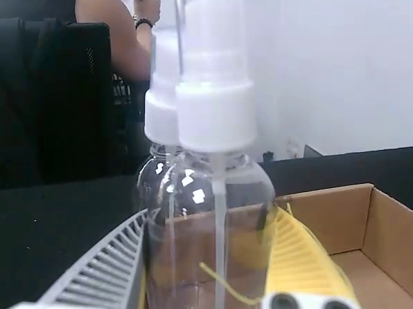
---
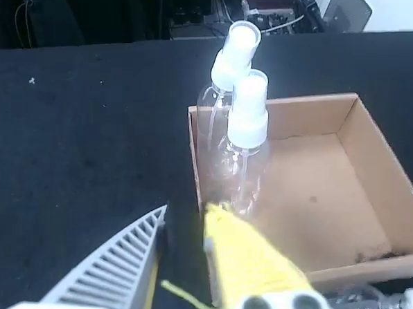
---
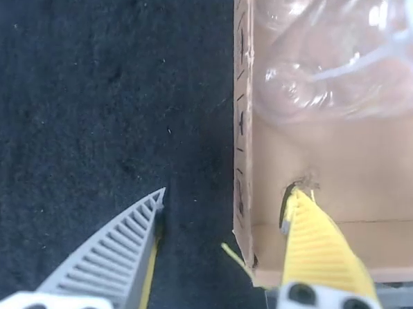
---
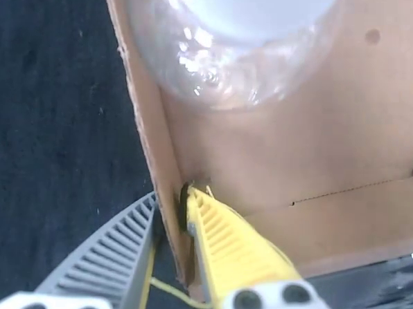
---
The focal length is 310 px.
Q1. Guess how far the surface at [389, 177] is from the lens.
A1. around 154 millimetres

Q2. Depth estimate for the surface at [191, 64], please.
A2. around 136 millimetres

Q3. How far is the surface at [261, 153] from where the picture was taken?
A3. around 145 millimetres

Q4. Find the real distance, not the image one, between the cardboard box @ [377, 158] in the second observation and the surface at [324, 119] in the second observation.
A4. around 59 millimetres

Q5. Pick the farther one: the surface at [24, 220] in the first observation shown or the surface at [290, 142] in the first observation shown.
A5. the surface at [290, 142] in the first observation shown

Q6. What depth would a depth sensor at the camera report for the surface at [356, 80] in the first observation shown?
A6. around 1040 millimetres

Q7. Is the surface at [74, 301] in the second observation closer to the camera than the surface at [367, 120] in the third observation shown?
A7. yep

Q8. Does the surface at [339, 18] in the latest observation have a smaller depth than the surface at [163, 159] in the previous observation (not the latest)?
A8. yep

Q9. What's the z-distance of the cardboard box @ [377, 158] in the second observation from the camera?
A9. around 263 millimetres

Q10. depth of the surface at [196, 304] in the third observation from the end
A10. around 234 millimetres

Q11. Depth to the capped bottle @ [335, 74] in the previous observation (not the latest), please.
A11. around 150 millimetres

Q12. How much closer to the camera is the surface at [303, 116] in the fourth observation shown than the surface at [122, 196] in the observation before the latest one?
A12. 23 millimetres

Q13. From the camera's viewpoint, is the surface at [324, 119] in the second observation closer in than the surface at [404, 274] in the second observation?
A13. nope

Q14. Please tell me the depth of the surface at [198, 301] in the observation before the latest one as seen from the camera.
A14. around 171 millimetres

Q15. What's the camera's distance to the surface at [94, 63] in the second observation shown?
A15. around 370 millimetres

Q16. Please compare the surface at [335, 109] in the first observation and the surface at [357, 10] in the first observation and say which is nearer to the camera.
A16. the surface at [357, 10] in the first observation

